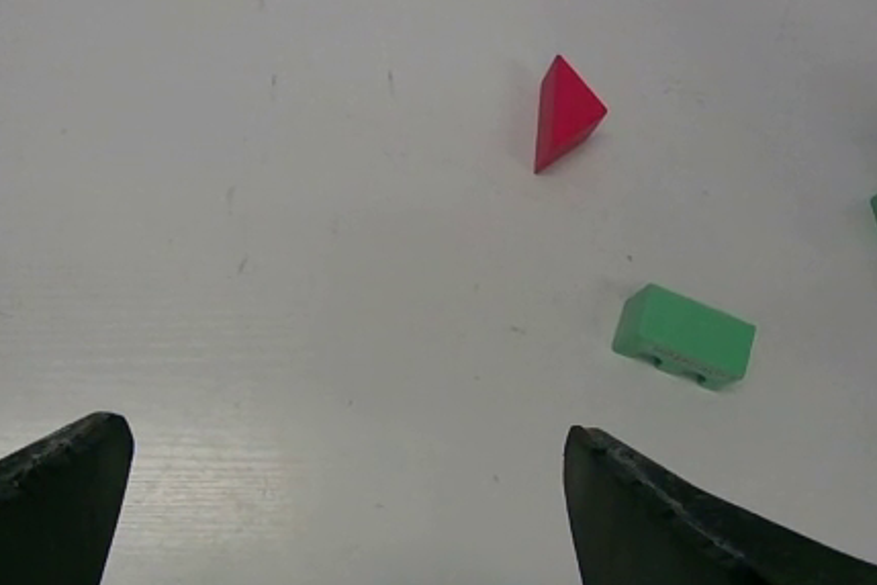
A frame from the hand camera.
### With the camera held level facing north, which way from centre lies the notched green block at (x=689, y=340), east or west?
east

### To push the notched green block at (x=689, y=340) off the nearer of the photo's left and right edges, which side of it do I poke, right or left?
left

